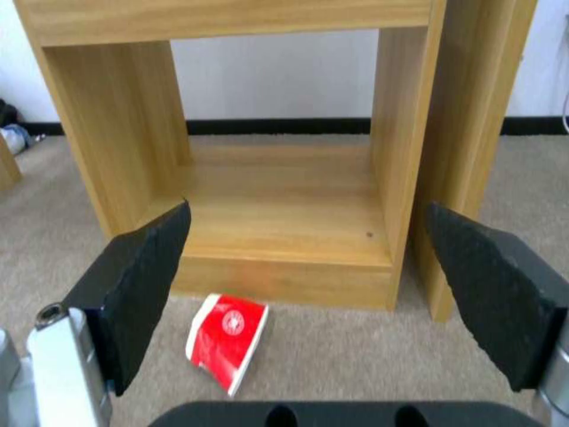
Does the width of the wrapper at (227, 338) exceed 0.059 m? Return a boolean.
True
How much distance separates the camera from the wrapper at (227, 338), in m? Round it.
Roughly 0.51 m.
